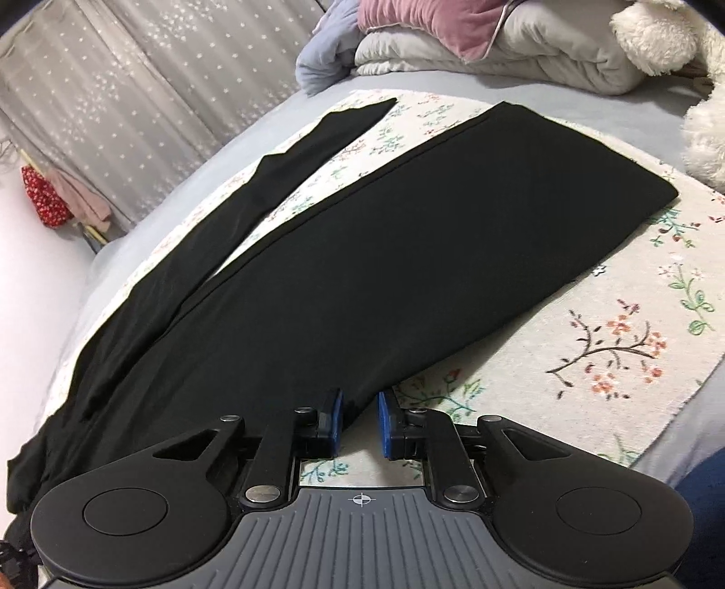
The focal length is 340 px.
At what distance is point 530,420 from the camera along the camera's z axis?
12.0cm

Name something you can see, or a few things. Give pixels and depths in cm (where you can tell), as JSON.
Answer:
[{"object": "floral cloth", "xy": [611, 325], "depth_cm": 12.0}, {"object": "pale grey-blue sheet", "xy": [134, 246]}, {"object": "pink cushion", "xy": [422, 22]}]

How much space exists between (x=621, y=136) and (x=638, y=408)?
0.214 meters

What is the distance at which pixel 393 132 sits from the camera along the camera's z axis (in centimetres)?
36.2

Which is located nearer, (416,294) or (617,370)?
(617,370)

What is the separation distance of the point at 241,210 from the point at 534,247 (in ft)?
1.289

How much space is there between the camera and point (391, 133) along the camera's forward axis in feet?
1.187

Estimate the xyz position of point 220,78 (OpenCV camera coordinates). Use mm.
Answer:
(-933, -1527, 1661)

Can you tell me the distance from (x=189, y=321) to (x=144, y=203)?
7.496 feet

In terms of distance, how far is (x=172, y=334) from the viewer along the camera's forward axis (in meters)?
0.326

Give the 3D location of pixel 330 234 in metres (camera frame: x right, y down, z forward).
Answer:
(-0.028, -0.067, 0.275)

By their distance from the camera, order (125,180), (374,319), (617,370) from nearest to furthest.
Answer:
1. (617,370)
2. (374,319)
3. (125,180)

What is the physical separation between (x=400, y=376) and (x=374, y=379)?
12mm

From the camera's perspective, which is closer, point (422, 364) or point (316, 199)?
point (422, 364)

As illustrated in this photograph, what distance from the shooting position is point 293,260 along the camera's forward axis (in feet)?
0.917

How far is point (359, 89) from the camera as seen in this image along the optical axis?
62.7cm

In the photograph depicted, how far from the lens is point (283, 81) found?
1823 mm

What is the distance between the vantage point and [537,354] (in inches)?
5.31
